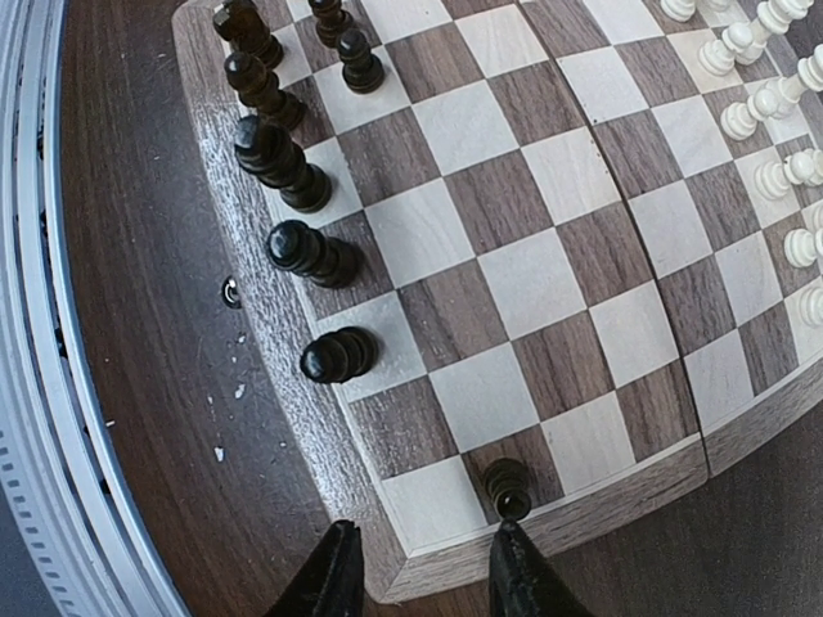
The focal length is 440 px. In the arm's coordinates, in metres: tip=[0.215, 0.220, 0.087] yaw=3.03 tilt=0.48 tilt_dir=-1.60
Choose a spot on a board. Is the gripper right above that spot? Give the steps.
Board: at (538, 230)
Where the gripper would land: (431, 470)
Offset right in the image ≈ 0.038 m
Offset up in the image ≈ 0.082 m
Image right, in the arm's axes = (cos(yaw), sin(yaw)) = (cos(3.03), sin(3.03)) = (-0.994, 0.111)
Image up, in the arm's axes = (-sin(yaw), cos(yaw)) = (-0.111, -0.994)
Move = offset right × image right + offset up × image up = 0.038 × (-0.994, 0.111) + 0.082 × (-0.111, -0.994) = (-0.047, -0.077) m
New position = tip + move = (0.215, 0.220) + (-0.047, -0.077) = (0.168, 0.143) m
Length of the move = √((-0.047)² + (-0.077)²) = 0.090 m
Lined up (within 0.02 m)? 0.090 ≥ 0.02, so no
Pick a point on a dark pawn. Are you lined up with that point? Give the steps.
Dark pawn: at (341, 356)
Where the gripper would land: (431, 470)
Offset right in the image ≈ -0.022 m
Offset up in the image ≈ 0.042 m
Image right, in the arm's axes = (cos(yaw), sin(yaw)) = (cos(3.03), sin(3.03)) = (-0.994, 0.111)
Image up, in the arm's axes = (-sin(yaw), cos(yaw)) = (-0.111, -0.994)
Move = offset right × image right + offset up × image up = -0.022 × (-0.994, 0.111) + 0.042 × (-0.111, -0.994) = (0.017, -0.044) m
New position = tip + move = (0.215, 0.220) + (0.017, -0.044) = (0.232, 0.176) m
Length of the move = √(0.017² + (-0.044)²) = 0.047 m
Lined up (within 0.02 m)? 0.047 ≥ 0.02, so no
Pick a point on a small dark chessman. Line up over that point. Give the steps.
Small dark chessman: at (364, 73)
Where the gripper would land: (431, 470)
Offset right in the image ≈ -0.021 m
Offset up in the image ≈ 0.139 m
Image right, in the arm's axes = (cos(yaw), sin(yaw)) = (cos(3.03), sin(3.03)) = (-0.994, 0.111)
Image up, in the arm's axes = (-sin(yaw), cos(yaw)) = (-0.111, -0.994)
Move = offset right × image right + offset up × image up = -0.021 × (-0.994, 0.111) + 0.139 × (-0.111, -0.994) = (0.005, -0.140) m
New position = tip + move = (0.215, 0.220) + (0.005, -0.140) = (0.220, 0.080) m
Length of the move = √(0.005² + (-0.140)²) = 0.140 m
Lined up to begin with (within 0.02 m)? 0.140 ≥ 0.02, so no
